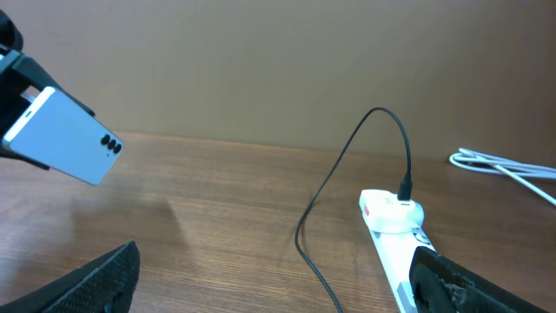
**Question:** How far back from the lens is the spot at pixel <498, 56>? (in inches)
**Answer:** Maybe 20.4 inches.

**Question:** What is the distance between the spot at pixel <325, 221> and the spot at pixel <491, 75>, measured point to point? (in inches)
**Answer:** Close to 17.3 inches.

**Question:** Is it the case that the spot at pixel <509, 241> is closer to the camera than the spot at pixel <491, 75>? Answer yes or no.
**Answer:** yes

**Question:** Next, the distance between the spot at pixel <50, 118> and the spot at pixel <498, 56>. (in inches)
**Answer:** Roughly 27.3 inches.

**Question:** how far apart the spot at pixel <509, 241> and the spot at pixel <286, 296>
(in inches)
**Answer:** Best guess: 13.0 inches.

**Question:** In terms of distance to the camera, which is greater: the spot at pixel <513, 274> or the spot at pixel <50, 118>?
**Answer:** Probably the spot at pixel <513, 274>.

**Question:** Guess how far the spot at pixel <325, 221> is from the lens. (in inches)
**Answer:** Approximately 16.1 inches.

